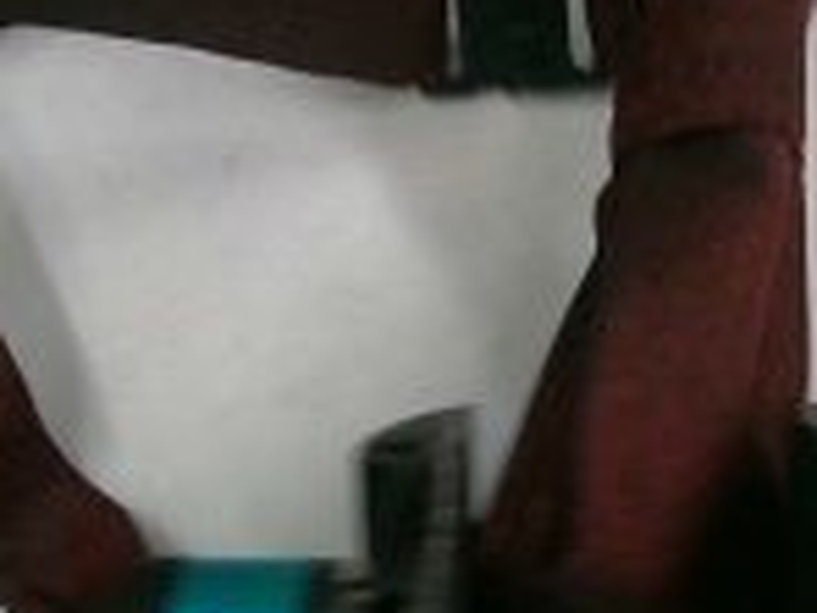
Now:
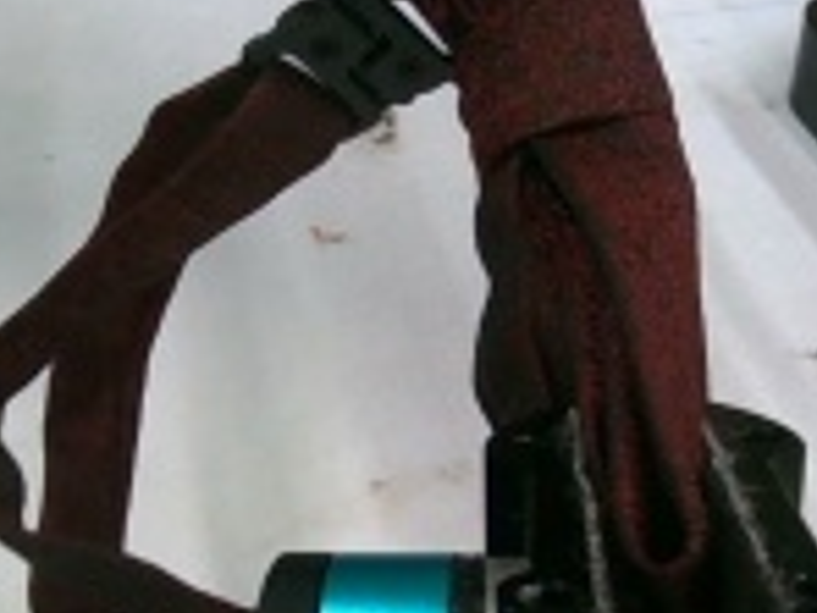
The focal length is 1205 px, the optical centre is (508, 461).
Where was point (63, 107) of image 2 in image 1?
out of view
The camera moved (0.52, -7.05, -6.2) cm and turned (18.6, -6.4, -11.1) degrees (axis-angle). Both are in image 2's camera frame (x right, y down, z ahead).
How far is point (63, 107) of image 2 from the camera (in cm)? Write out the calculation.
In image 1: out of view, so can't triangulate
Depth ≈ 36.7 cm
